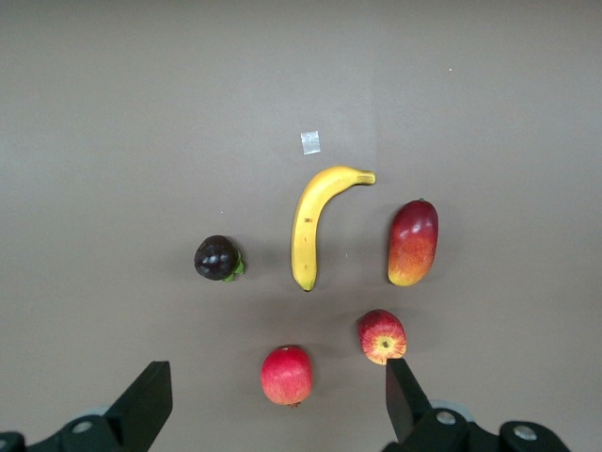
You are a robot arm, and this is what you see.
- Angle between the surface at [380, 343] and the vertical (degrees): 86
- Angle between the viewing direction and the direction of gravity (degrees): 9
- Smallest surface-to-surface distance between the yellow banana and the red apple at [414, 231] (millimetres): 49
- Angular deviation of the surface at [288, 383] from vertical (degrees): 79
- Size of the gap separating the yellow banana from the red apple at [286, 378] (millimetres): 86
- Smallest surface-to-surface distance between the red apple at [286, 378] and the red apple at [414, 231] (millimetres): 161
